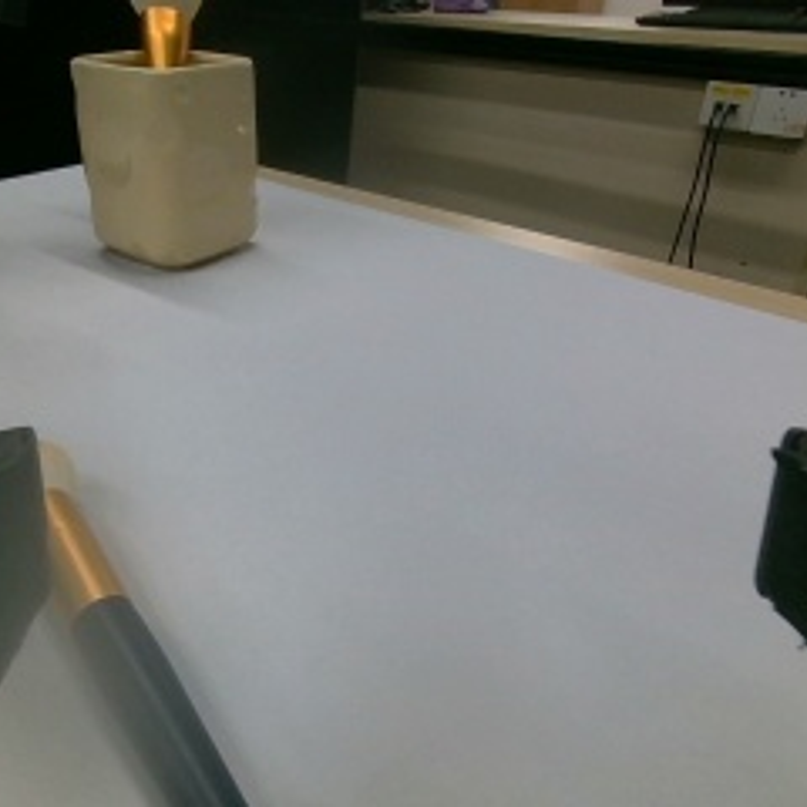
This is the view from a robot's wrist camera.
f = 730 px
> nearer the camera? the dark handle near <139, 687> or the cream square cup
Format: JSON
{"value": "dark handle"}
> Determine the physical width of the cream square cup. Measure in m. Format: JSON
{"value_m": 0.095}
> For the log: distance between the cream square cup near <166, 119> and the dark handle near <139, 687>? Measure in m. Format: JSON
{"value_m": 0.302}
